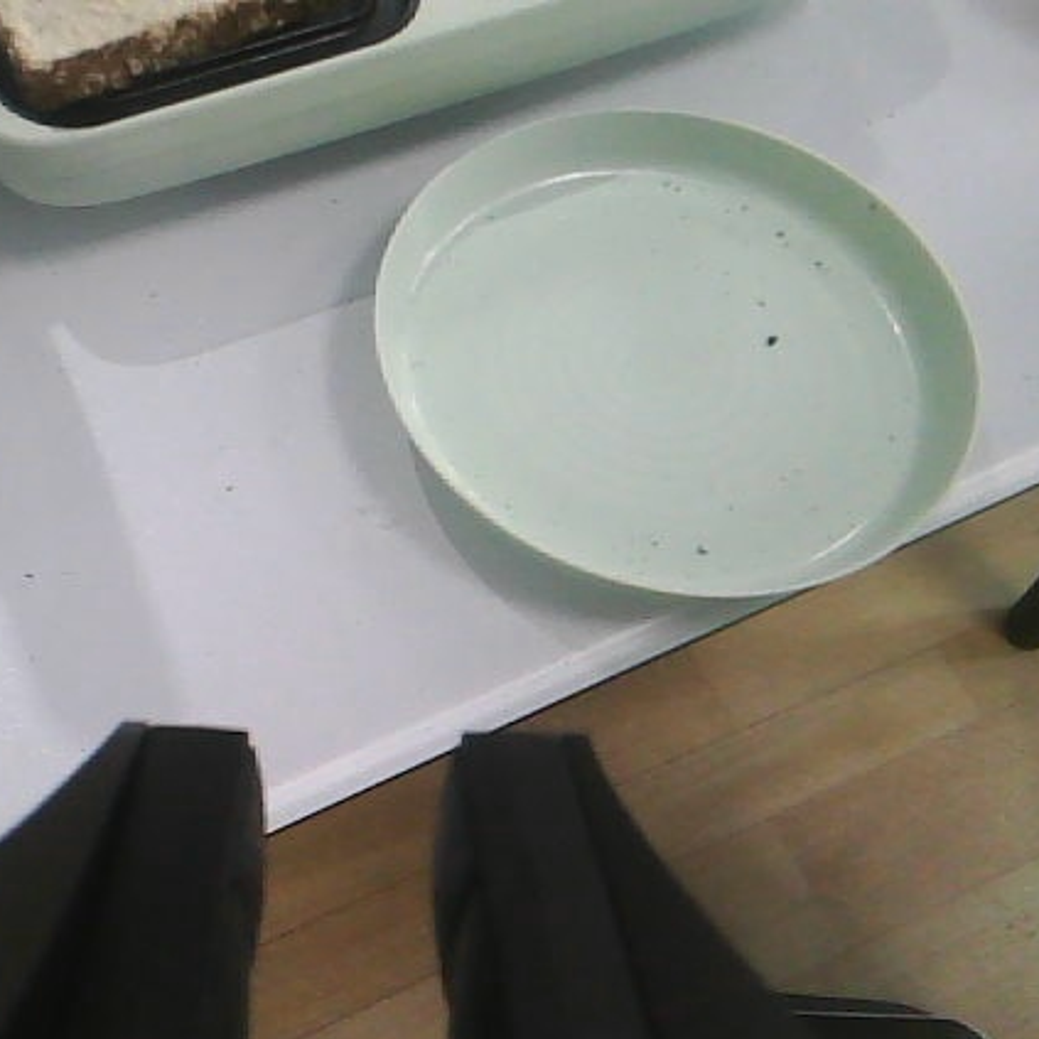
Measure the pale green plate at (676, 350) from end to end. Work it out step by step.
Actual size: about 18.1 cm
Endpoints: (379, 294), (974, 413)
Size in the image = sqrt((974 - 379)^2 + (413 - 294)^2) = 607 px
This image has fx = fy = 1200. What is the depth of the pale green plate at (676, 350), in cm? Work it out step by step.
Distance = focal length * actual size / size in the image = 1200 * 18.1 / 607 = 35.8 cm
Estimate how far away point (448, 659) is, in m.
0.335
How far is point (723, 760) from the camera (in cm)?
112.9
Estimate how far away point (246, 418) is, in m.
0.370
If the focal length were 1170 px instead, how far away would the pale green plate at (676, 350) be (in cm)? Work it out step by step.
Distance = focal length * actual size / size in the image = 1170 * 18.1 / 607 = 34.9 cm
